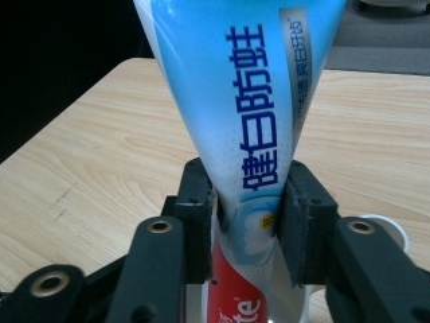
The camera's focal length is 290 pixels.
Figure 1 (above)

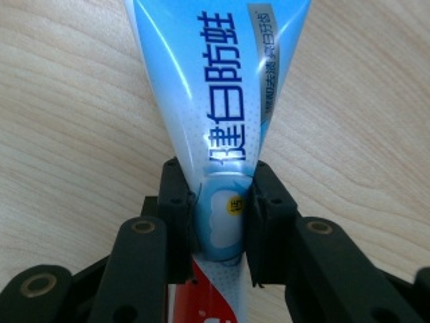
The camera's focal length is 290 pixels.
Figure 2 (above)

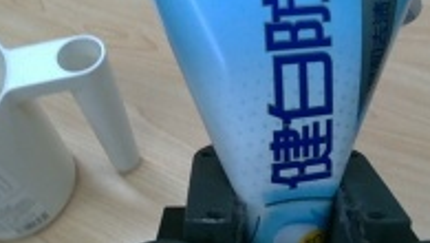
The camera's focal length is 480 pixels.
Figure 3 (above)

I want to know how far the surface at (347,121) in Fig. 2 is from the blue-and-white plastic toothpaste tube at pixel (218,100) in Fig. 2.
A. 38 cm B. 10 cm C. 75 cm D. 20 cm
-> B
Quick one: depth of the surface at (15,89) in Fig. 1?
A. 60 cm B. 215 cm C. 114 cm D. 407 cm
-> C
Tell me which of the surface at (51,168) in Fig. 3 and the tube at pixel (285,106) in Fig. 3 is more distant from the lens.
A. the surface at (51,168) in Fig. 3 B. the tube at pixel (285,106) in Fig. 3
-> A
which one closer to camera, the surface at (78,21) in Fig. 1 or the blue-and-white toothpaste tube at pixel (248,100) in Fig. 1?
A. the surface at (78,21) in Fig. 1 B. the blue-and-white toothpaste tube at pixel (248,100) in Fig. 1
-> B
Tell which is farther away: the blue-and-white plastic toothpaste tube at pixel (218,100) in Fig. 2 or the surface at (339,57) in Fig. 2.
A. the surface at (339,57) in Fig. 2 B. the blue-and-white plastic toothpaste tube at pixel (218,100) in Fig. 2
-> A
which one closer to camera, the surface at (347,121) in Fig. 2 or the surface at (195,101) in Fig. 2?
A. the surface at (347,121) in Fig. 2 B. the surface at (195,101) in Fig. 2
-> B
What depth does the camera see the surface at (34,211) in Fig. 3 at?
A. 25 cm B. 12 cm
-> A
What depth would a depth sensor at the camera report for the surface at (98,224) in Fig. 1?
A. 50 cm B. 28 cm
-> B
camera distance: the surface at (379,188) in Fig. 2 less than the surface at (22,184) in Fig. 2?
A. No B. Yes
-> A
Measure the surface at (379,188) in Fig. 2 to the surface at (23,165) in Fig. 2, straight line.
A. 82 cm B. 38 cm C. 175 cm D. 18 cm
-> D
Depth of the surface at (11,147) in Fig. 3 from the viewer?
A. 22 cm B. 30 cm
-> A
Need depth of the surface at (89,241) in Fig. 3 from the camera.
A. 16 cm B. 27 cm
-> B
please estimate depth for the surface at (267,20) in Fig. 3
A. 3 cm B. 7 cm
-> B
